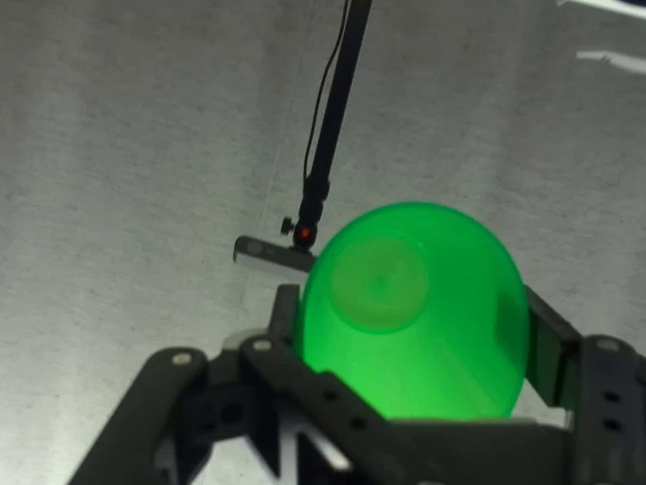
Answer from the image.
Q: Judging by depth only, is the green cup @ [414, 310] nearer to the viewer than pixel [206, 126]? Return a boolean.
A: true
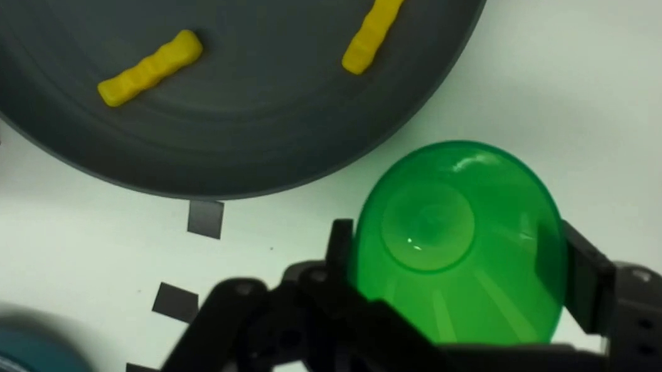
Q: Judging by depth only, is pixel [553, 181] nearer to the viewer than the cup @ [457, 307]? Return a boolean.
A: false
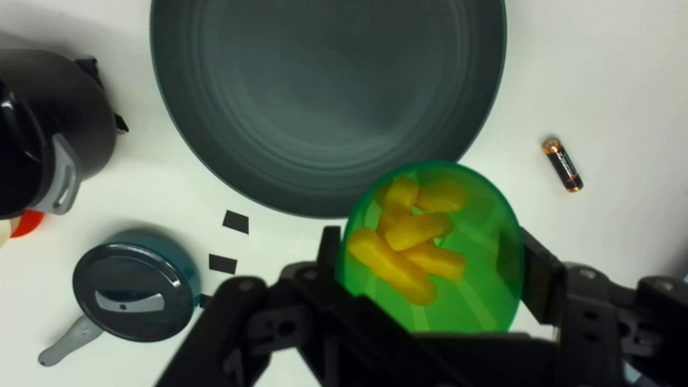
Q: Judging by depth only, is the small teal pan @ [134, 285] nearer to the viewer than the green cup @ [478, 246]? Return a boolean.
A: false
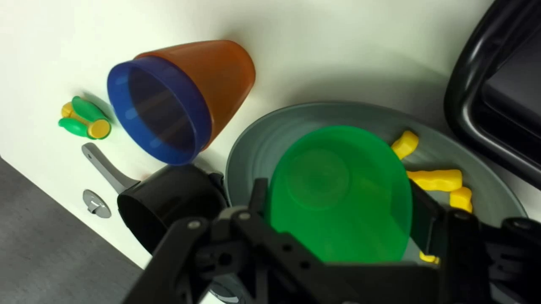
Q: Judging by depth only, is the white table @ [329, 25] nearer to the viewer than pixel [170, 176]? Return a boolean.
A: true
